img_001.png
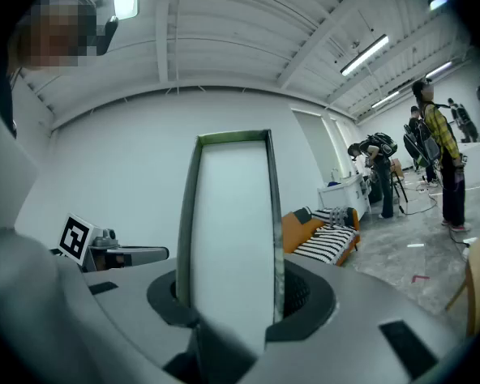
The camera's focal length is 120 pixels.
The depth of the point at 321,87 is 206 centimeters.
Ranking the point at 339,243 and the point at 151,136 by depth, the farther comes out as the point at 151,136.
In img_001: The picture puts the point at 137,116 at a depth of 109 centimeters.
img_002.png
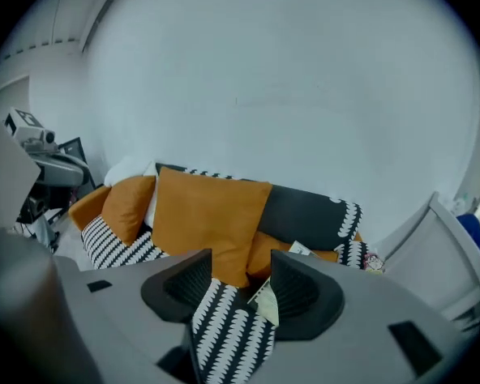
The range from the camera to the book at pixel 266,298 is 30 centimeters.
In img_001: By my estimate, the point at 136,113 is 109 centimeters from the camera.
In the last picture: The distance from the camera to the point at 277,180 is 47 centimeters.
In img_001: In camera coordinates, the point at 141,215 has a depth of 96 centimeters.
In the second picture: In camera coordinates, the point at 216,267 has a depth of 39 centimeters.
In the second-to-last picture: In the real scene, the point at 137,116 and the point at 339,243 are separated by 256 centimeters, point to point.
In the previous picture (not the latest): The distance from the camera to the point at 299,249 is 105 centimeters.
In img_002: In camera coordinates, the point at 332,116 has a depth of 29 centimeters.
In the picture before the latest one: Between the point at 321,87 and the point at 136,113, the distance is 369 centimeters.
